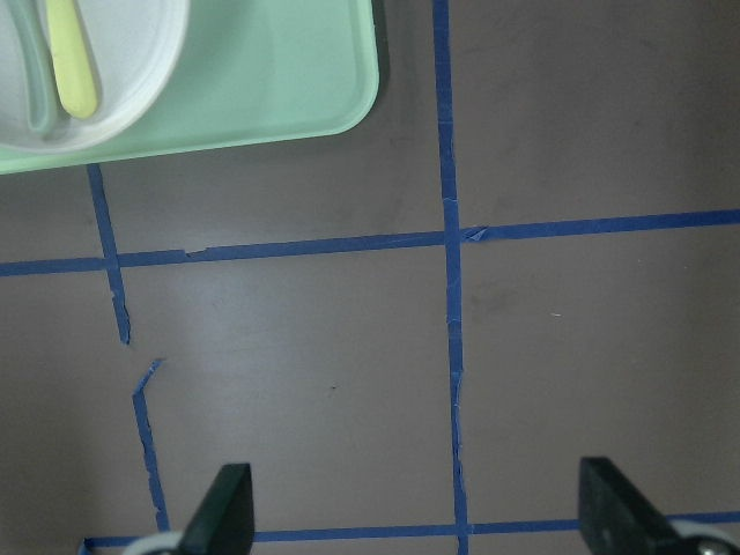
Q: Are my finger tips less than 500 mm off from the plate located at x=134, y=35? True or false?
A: True
